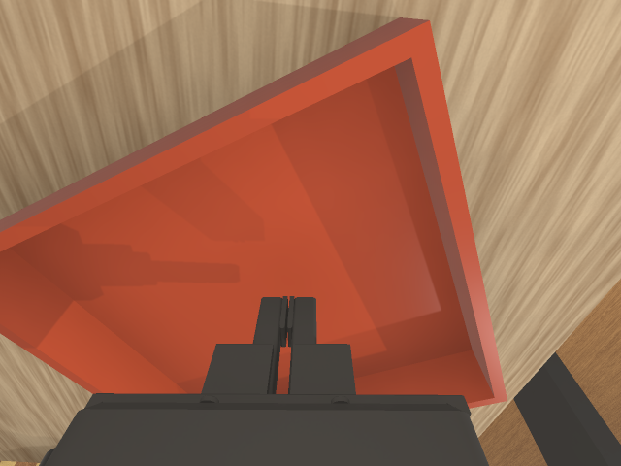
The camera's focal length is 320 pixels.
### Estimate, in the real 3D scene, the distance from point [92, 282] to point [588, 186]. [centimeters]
21.8

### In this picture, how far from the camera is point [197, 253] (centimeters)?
14.4

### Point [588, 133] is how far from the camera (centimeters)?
11.5

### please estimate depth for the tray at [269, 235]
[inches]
5.4

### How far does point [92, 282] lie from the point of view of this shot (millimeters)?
154

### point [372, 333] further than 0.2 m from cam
No

